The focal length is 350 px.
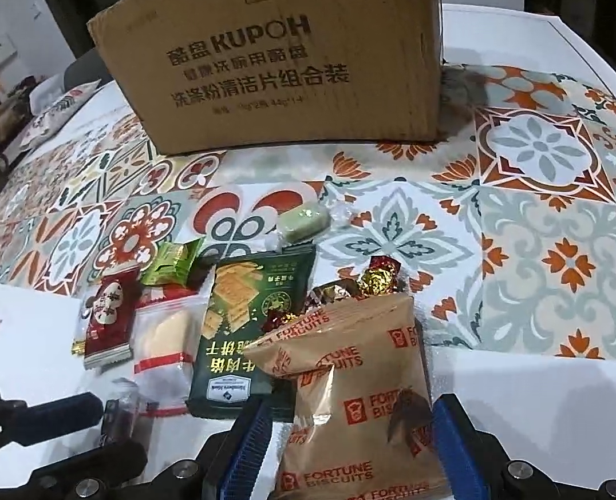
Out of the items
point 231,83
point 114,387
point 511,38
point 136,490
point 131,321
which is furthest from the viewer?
point 511,38

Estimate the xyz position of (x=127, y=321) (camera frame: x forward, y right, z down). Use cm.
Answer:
(18.6, -10.7, 3.8)

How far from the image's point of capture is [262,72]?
0.203 m

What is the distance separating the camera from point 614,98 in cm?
21.6

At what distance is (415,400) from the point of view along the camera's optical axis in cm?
10.4

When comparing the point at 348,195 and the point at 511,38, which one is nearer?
the point at 348,195

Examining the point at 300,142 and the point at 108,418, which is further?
the point at 300,142

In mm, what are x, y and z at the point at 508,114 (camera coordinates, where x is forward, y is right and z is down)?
(221, 144, -108)

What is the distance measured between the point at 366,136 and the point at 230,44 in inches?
4.25

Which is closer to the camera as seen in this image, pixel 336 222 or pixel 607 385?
pixel 607 385

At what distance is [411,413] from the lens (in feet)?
0.331

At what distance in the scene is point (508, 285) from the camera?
5.56 inches

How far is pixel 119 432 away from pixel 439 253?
0.580 feet

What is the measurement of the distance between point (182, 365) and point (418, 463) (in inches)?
4.42

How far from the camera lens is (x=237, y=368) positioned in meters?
0.138

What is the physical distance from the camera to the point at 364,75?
0.186 m

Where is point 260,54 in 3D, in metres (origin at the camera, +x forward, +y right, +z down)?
(0.192, -0.032, -0.121)

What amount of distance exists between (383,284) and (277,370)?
5.7cm

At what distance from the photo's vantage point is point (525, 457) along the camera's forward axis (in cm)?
9.6

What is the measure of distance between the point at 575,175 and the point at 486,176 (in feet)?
0.204

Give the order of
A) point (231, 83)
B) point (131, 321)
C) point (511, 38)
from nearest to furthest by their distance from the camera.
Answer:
point (131, 321)
point (231, 83)
point (511, 38)

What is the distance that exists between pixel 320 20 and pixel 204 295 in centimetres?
16.2

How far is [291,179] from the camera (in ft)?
0.742
